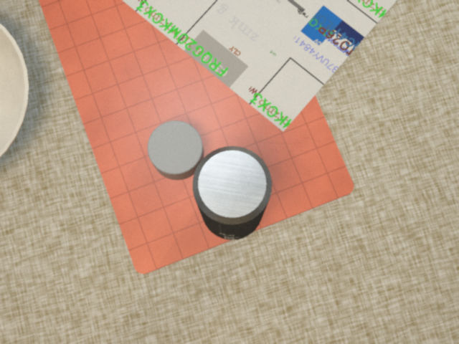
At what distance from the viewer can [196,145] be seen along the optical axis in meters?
0.530

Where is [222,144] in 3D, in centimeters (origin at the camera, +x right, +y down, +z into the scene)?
(-0.6, -2.4, 56.0)

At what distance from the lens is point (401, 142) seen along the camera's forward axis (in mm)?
562

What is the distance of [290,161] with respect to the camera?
55.7 cm

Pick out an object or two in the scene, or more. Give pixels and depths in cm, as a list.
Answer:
- can (232,191): 41.6 cm

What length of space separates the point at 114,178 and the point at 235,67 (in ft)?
0.482

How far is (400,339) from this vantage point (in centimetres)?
53.1

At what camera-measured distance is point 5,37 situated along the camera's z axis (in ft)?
1.766

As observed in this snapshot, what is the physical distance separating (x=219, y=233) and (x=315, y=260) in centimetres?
9.7

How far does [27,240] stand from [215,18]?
260 mm

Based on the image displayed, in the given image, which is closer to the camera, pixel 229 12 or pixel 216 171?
pixel 216 171

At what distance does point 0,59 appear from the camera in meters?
0.560

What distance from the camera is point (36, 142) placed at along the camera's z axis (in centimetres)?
56.4

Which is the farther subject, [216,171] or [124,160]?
[124,160]

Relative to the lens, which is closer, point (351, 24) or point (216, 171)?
point (216, 171)

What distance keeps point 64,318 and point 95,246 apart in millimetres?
65

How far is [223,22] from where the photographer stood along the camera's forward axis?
581 mm

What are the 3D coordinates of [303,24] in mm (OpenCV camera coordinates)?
(67, -136, 581)
